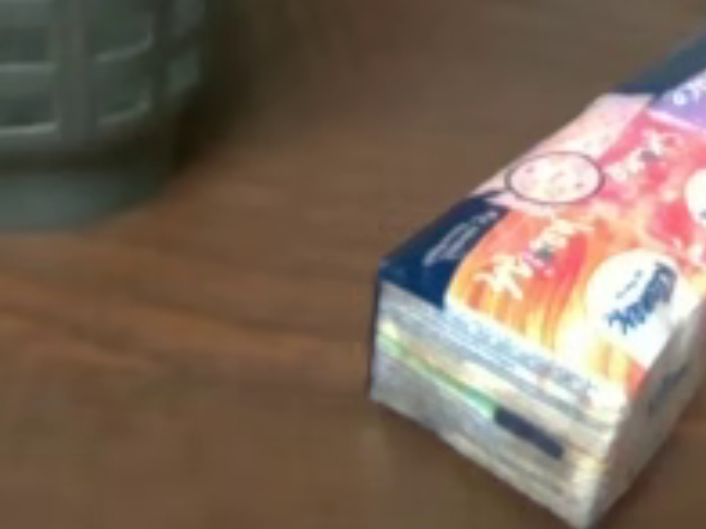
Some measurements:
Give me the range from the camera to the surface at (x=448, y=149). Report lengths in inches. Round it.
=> 17 in
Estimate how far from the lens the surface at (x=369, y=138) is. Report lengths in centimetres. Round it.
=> 43 cm
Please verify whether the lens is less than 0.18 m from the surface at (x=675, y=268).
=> No
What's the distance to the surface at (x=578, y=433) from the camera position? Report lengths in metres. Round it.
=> 0.28 m
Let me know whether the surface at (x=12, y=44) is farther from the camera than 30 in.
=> No
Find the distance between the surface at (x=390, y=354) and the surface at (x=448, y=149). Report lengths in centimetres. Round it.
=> 14 cm
